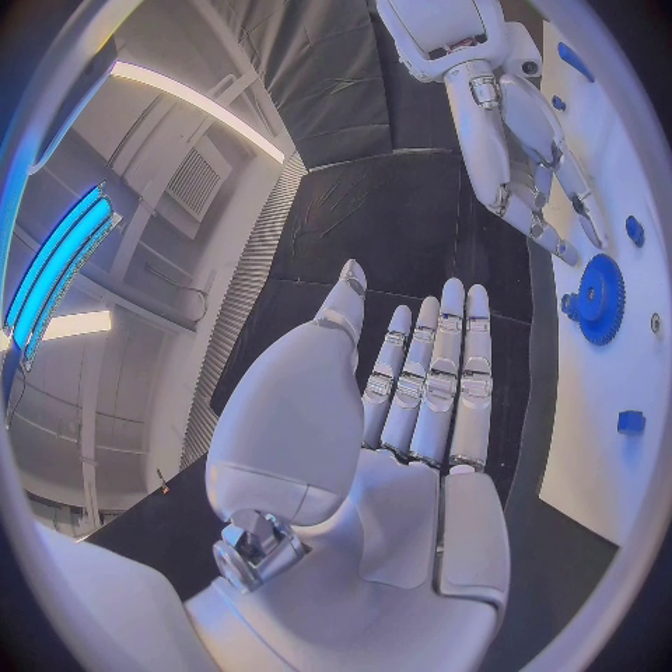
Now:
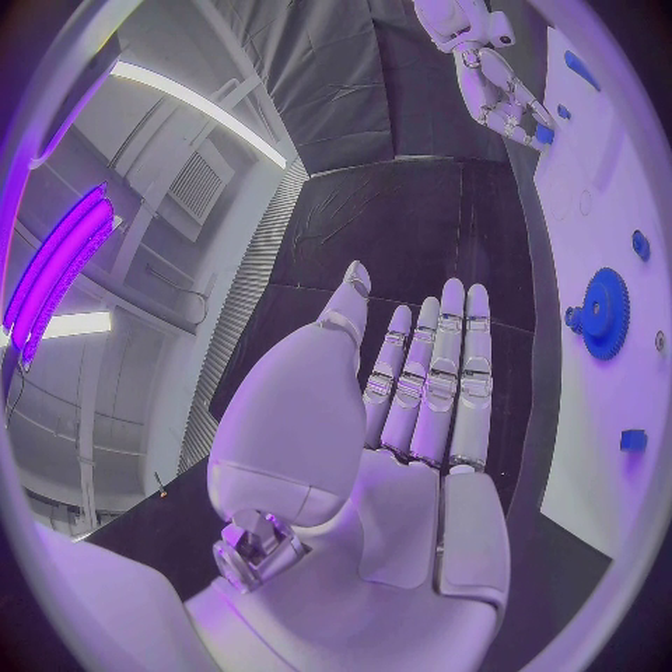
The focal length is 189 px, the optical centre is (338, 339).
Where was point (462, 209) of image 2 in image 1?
[461, 202]
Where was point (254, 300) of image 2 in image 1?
[254, 295]
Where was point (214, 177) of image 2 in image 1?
[212, 173]
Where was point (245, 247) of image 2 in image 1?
[244, 242]
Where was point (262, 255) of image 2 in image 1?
[261, 250]
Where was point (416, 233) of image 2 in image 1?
[415, 226]
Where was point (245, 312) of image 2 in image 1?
[245, 308]
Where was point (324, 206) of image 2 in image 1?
[322, 200]
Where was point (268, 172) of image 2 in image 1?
[266, 167]
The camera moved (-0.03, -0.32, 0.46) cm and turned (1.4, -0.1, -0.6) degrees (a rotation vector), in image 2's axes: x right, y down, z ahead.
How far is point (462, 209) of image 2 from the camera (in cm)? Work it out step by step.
In image 1: (461, 202)
Lens distortion: too large to triangulate
Depth ≈ 69.8 cm
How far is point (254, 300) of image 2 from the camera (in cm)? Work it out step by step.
In image 1: (254, 295)
Lens distortion: small
Without the rotation = (254, 295) rotated by (-1.4, 0.1, 0.6) degrees = (255, 299)
Parallax in x = 255 - 254 = 1 px, too small to triangulate
Depth ≈ 116.6 cm
